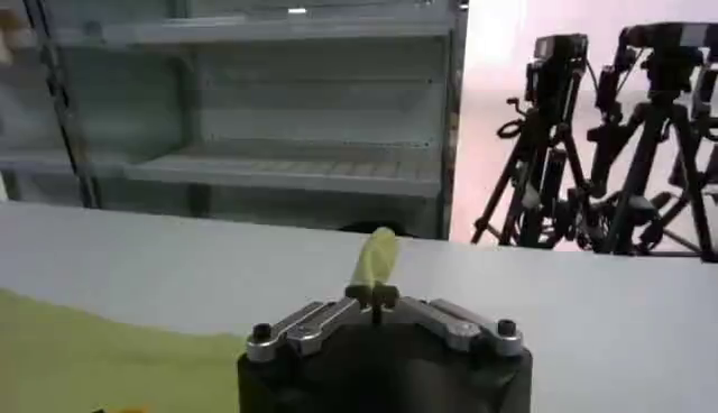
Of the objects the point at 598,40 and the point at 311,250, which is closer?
the point at 311,250

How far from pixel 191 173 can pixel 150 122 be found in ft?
0.98

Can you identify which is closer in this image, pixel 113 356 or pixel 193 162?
pixel 113 356

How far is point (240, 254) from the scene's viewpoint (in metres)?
0.44

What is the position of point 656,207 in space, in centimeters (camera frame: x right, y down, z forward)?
(80.1, -1.8, 100.3)

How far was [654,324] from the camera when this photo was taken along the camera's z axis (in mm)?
319

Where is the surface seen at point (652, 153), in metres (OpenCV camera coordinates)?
(0.726, -0.152, 0.924)

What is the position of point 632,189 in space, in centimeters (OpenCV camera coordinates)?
(68.3, -6.2, 93.4)

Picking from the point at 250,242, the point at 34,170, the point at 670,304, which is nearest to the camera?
the point at 670,304

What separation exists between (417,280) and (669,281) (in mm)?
261

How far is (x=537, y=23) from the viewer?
1174mm

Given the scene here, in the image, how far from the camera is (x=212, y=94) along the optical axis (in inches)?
52.17

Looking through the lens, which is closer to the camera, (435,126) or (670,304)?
(670,304)

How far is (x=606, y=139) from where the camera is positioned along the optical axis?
0.89m

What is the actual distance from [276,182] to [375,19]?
466 millimetres

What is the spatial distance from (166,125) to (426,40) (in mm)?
894

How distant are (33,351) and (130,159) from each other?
96.6 cm

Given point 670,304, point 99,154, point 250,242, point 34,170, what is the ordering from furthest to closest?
point 34,170 > point 99,154 > point 250,242 > point 670,304

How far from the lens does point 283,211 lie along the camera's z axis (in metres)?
1.38

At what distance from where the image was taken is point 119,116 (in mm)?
1059

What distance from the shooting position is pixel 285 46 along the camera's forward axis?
1215 millimetres

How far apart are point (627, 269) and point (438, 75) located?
2.925 ft

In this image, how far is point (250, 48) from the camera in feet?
4.08
